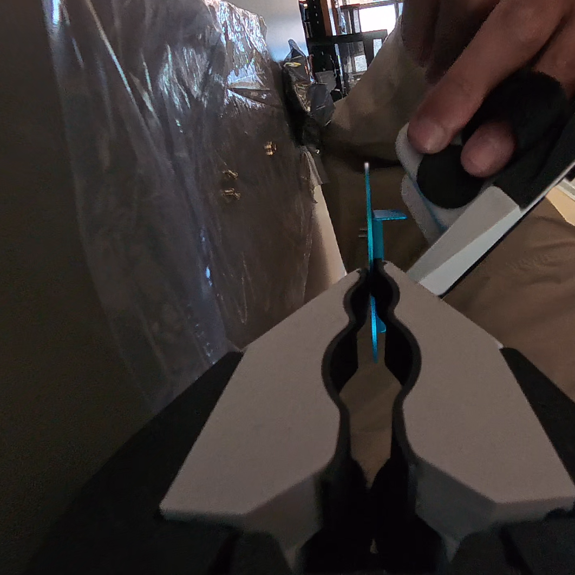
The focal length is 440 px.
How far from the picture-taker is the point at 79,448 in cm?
9.2

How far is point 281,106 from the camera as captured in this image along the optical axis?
36.5 cm

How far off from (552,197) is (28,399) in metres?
4.692

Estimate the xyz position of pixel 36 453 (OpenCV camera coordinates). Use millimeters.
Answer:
(-40, 28, 83)

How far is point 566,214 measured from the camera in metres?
3.458

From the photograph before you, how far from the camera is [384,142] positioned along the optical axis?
0.406 m

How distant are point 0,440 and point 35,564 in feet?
0.069

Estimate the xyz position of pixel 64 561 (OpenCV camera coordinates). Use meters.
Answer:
(-0.028, 0.036, 0.064)

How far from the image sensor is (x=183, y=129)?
165 millimetres

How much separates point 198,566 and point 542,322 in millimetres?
333

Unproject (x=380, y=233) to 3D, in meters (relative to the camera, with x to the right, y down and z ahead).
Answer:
(0.037, -0.021, 0.166)

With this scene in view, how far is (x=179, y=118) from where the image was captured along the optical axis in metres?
0.162

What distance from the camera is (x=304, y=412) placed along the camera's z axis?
8.0 centimetres

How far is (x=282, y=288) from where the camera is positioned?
27.1cm

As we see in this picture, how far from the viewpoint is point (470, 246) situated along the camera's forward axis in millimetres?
155

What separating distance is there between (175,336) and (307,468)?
7.2cm
